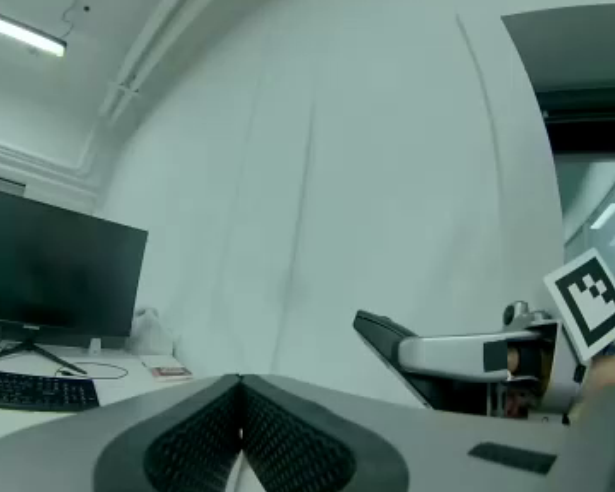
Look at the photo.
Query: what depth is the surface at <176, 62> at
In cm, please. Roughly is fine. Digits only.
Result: 197
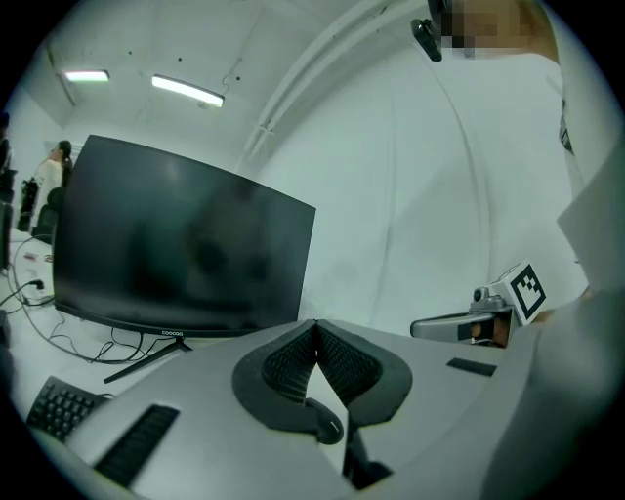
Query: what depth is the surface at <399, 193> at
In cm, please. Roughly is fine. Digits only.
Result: 48
